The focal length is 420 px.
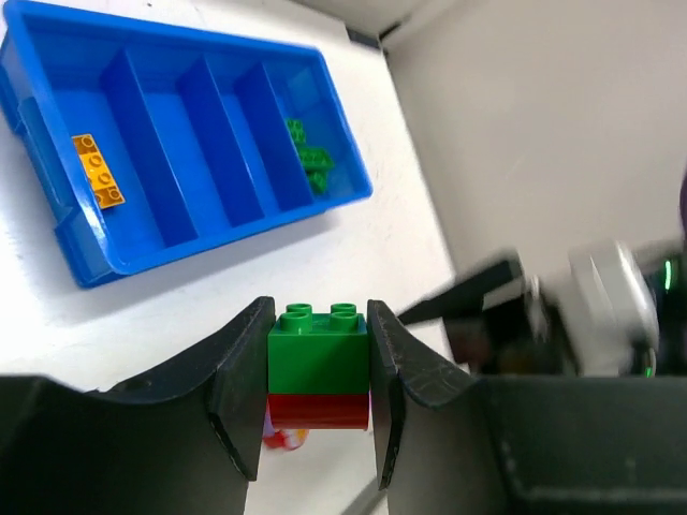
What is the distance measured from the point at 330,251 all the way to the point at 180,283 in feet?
0.758

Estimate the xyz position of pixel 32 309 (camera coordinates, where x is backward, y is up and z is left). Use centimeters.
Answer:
(-31.8, -3.7, 23.1)

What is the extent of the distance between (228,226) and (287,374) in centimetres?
35.6

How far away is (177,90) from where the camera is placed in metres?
0.451

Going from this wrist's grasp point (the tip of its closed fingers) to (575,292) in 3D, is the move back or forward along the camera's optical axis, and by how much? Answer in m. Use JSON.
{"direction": "forward", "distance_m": 0.088}

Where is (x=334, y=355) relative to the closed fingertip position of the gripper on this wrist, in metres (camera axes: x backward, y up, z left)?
(0.018, -0.013, -0.005)

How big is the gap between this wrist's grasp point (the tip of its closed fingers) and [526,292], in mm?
171

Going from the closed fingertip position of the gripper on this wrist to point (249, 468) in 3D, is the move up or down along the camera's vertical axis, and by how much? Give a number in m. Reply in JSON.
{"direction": "down", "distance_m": 0.035}

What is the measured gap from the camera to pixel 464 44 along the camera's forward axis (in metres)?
0.843

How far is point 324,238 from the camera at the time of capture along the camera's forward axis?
588mm

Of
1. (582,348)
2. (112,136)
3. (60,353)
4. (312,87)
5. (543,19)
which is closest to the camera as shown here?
(582,348)

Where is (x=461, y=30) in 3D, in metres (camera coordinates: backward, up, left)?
(-0.842, 0.465, -0.253)

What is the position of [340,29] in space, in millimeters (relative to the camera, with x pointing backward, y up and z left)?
(-752, 417, -10)

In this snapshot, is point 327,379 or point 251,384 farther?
point 327,379

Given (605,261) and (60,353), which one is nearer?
(605,261)

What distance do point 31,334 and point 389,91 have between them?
28.88 inches

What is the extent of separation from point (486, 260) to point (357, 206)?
39.0 centimetres

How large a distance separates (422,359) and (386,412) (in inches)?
0.52

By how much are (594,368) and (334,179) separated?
0.401 m

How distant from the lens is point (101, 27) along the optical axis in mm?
324

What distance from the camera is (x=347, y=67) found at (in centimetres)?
73.8

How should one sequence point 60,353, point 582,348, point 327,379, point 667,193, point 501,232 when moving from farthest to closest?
1. point 501,232
2. point 667,193
3. point 60,353
4. point 582,348
5. point 327,379

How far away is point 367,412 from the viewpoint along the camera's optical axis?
0.134m

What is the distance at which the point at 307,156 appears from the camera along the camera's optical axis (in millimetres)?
535

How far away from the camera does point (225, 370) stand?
0.277 feet

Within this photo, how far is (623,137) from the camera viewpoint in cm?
71.3

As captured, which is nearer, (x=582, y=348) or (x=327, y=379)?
(x=327, y=379)
